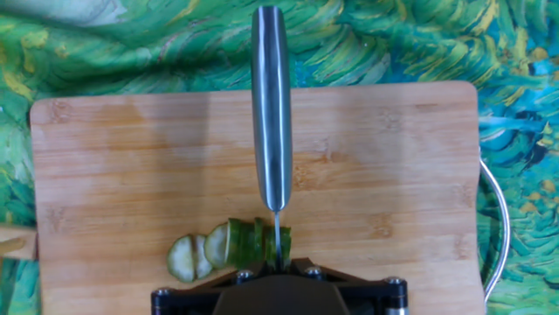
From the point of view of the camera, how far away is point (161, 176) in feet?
0.970

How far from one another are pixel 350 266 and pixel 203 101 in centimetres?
16.8

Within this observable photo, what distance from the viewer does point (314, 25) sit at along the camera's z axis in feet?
0.966

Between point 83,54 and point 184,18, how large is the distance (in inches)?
2.97

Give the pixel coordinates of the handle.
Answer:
[272, 104]

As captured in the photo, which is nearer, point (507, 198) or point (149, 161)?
point (149, 161)

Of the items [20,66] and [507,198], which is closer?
[20,66]

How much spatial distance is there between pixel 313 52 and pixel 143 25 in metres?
0.128

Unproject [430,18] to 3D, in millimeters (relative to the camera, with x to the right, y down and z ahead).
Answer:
(115, -112, 309)

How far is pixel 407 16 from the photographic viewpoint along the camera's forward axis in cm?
30.3

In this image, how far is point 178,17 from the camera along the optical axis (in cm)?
28.8

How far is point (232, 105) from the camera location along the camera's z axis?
0.974 ft

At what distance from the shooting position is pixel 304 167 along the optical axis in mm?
299

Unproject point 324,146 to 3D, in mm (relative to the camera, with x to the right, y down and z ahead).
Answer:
(32, -12, 299)

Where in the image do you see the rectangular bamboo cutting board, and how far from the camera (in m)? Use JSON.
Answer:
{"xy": [122, 166], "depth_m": 0.294}

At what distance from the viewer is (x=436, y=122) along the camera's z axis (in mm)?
302

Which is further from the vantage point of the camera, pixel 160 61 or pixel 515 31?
pixel 515 31

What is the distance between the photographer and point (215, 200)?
0.297 meters

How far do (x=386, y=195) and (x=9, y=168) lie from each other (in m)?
0.292
